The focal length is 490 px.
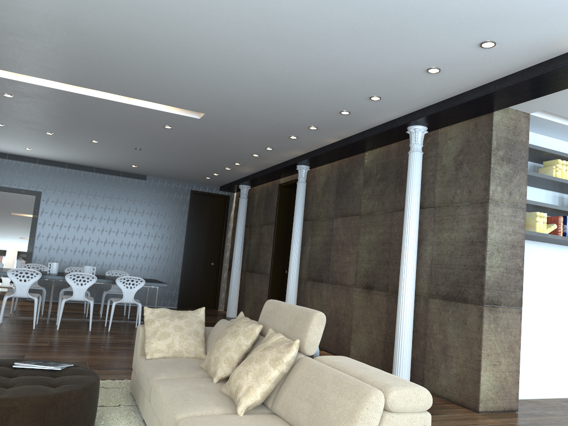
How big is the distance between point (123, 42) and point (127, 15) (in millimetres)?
538

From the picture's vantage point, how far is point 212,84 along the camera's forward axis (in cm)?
512

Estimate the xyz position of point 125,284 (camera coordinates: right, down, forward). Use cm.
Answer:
(-239, 107, 741)

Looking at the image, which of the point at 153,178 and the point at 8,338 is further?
the point at 153,178

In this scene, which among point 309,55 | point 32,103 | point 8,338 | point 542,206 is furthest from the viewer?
point 32,103

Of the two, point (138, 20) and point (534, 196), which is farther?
point (534, 196)

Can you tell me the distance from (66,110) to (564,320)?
6.78 meters

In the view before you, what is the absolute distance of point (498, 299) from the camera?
4771 mm

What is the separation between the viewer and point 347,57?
13.7 ft

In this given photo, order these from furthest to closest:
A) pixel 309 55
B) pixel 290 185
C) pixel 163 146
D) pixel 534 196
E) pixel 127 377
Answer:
pixel 290 185, pixel 163 146, pixel 534 196, pixel 127 377, pixel 309 55

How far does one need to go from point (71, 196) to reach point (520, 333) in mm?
9247

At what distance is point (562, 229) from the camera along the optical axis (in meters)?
5.29

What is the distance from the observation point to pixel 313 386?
2.49m

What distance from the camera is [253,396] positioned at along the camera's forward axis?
103 inches

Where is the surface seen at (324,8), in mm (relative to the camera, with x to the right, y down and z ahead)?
(284, -1427, 3425)

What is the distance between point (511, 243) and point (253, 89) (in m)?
3.04

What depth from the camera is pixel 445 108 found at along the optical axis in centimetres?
491

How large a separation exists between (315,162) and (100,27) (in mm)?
4426

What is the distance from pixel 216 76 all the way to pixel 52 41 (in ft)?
4.89

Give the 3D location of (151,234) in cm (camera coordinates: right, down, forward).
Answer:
(-306, 51, 1137)

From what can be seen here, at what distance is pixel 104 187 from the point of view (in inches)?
434

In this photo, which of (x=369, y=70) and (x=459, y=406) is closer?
(x=369, y=70)

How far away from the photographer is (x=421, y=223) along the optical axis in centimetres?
568
